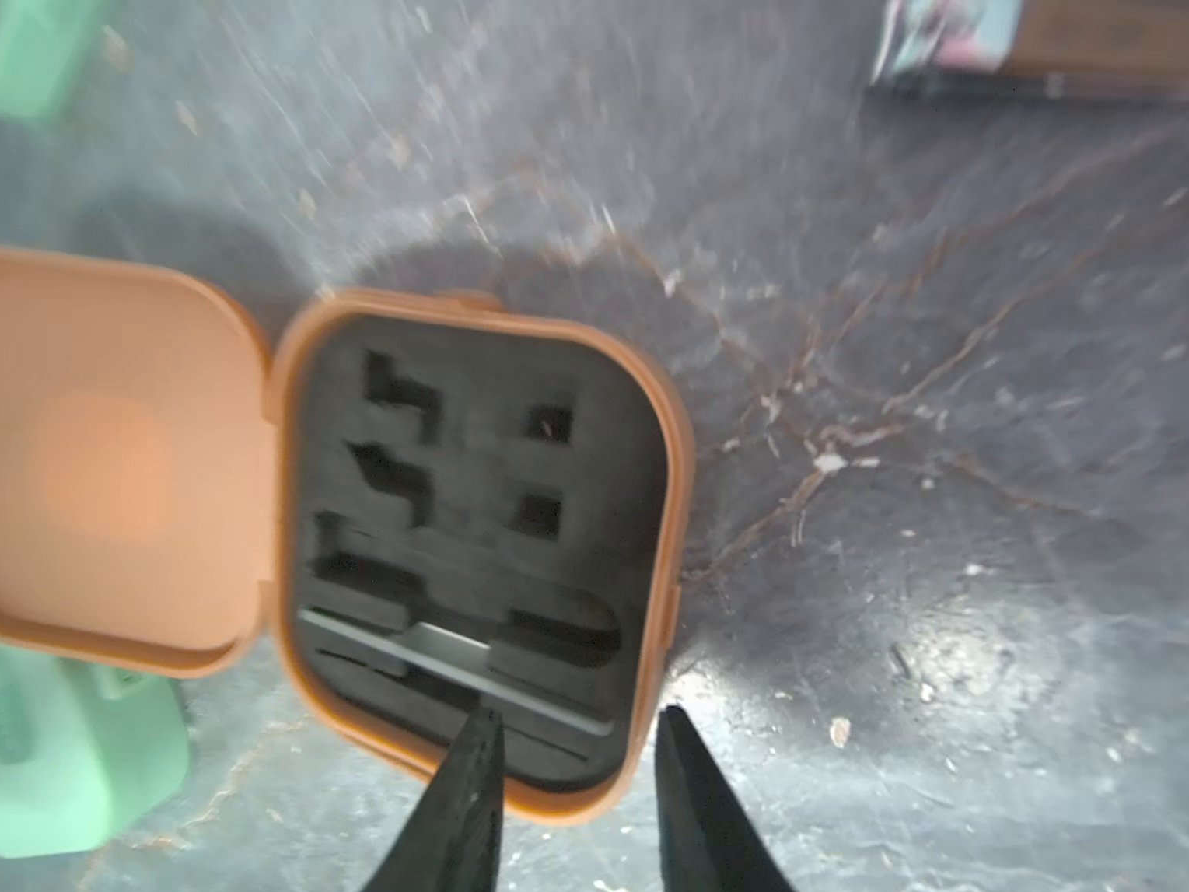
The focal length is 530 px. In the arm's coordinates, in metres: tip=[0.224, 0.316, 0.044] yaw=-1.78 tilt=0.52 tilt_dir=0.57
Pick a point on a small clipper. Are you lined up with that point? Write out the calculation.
Small clipper: pixel (1162, 50)
Going straight down, the gripper lands at: (626, 687)
Offset right in the image ≈ 0.083 m
Offset up in the image ≈ 0.111 m
Image right, in the arm's axes = (cos(yaw), sin(yaw)) = (cos(-1.78), sin(-1.78)) = (-0.208, -0.978)
Image up, in the arm's axes = (-sin(yaw), cos(yaw)) = (0.978, -0.208)
Move = offset right × image right + offset up × image up = 0.083 × (-0.208, -0.978) + 0.111 × (0.978, -0.208) = (0.091, -0.104) m
Target = tip + move = (0.224, 0.316) + (0.091, -0.104) = (0.315, 0.212) m
Distance to move = √(0.091² + (-0.104)²) = 0.138 m
Lined up (within 0.02 m)? 0.138 ≥ 0.02, so no
